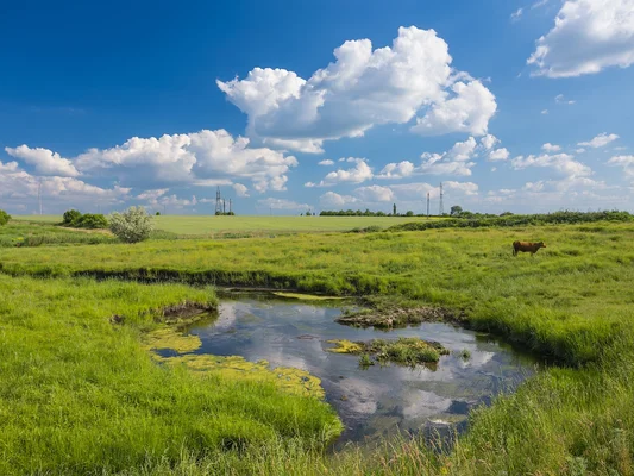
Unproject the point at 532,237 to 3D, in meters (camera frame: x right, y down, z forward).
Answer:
(18.33, -0.04, 37.44)

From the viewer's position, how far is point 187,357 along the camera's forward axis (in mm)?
13353

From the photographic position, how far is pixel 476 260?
29827 millimetres

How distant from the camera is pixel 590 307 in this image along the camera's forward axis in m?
16.5

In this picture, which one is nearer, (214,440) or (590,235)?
(214,440)

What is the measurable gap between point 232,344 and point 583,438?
11.6 m

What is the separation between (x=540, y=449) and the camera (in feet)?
17.9

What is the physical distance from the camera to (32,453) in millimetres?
6815

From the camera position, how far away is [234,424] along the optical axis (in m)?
8.16

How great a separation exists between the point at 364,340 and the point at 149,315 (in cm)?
914

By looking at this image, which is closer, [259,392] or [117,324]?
[259,392]

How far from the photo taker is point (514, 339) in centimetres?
1586

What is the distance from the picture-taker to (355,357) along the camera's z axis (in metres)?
13.8

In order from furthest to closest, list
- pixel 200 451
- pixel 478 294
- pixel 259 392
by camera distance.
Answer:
pixel 478 294 → pixel 259 392 → pixel 200 451

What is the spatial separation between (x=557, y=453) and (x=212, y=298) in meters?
18.8

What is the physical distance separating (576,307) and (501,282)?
20.6 feet

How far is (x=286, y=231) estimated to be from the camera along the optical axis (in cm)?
7982

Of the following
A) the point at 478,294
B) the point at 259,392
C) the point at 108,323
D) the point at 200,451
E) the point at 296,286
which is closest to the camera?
the point at 200,451

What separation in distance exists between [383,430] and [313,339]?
6993 mm

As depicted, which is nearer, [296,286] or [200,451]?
[200,451]

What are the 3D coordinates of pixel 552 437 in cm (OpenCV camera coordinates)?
(311, 264, 581)

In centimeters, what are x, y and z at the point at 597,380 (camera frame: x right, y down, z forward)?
(638, 323, 1002)

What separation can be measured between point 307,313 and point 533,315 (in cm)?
956
